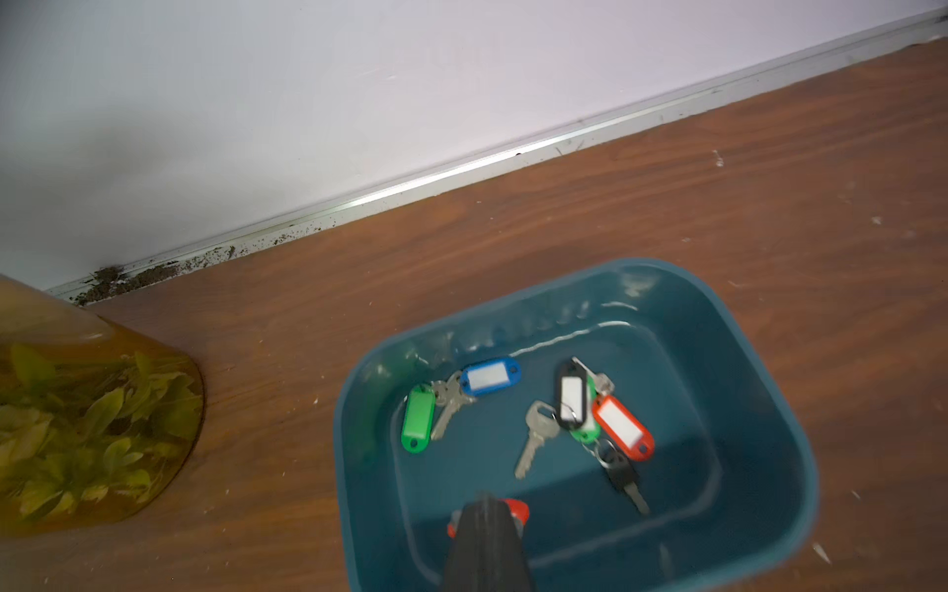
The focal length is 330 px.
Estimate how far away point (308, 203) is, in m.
0.36
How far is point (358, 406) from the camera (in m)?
0.22
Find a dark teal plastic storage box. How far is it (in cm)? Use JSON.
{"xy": [633, 315], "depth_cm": 25.8}
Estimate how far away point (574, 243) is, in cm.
30.9
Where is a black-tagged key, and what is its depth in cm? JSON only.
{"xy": [620, 471], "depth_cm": 22.6}
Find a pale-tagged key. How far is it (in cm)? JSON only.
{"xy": [544, 428], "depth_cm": 24.3}
